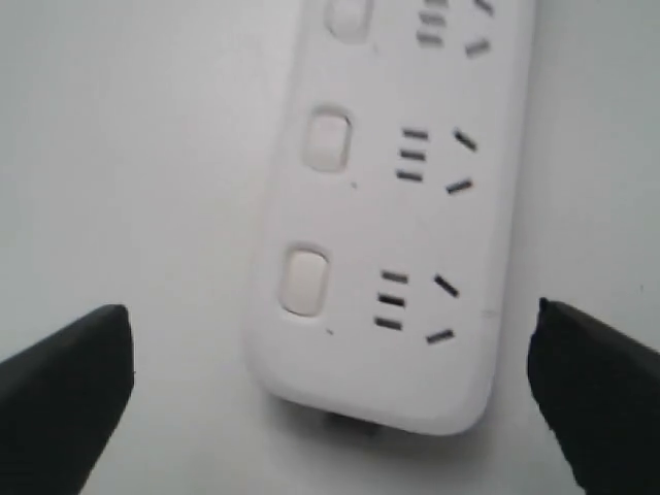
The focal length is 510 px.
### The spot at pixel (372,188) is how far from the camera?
Around 0.153 m.

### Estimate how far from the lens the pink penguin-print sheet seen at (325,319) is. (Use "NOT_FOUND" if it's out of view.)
NOT_FOUND

